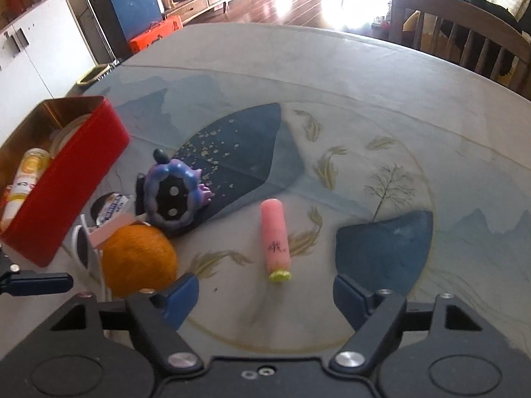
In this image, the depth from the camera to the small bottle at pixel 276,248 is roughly 7 inches.
